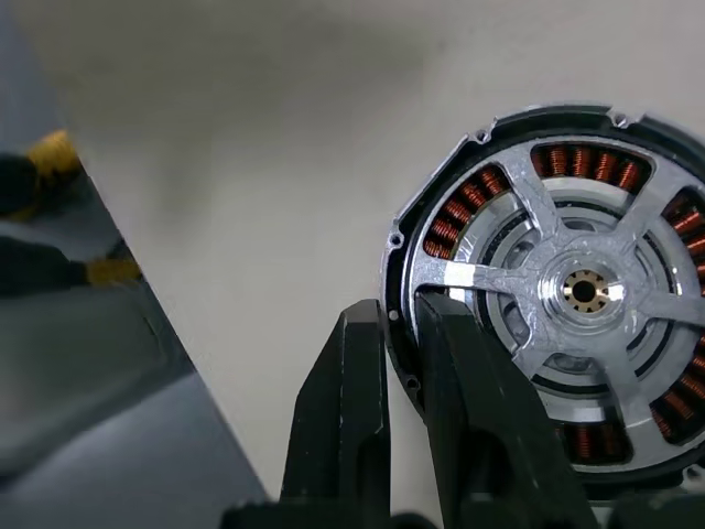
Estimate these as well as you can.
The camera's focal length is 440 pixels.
[request] Report the depth value at the spoked rotor located at (585, 291). Tell me briefly.
[reply] Its depth is about 4 inches.
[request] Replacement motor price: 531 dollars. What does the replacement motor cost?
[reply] 531 dollars.
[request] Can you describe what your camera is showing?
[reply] My black gripper fingers are at the edge of a round metal motor part with spokes and copper windings on a pale surface, with blurry yellow-and-black objects off to the left.
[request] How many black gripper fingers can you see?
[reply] Two.
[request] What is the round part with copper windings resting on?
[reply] It is resting on a pale, flat surface.
